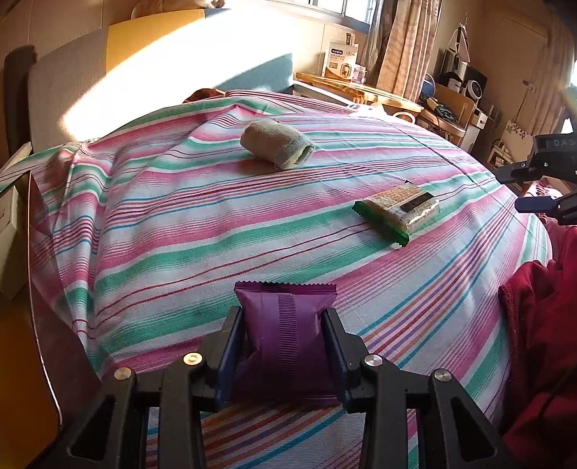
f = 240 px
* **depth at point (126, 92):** 604 millimetres.
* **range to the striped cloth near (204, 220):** 180 millimetres.
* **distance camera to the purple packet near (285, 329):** 100 millimetres.
